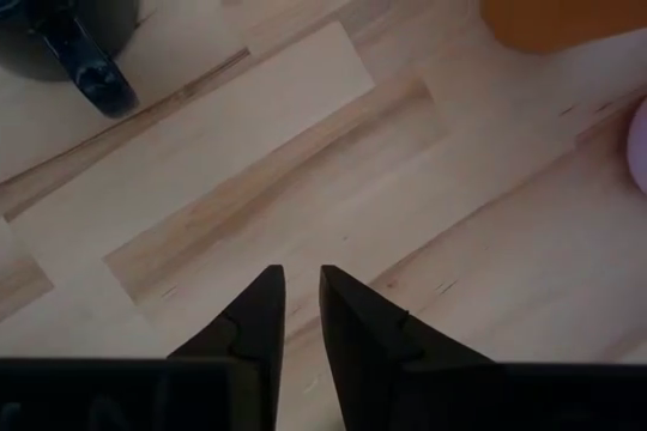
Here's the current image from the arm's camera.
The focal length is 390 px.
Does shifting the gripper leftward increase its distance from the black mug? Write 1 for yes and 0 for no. 0
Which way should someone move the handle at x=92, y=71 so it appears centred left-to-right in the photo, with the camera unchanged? right
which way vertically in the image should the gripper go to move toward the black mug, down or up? up
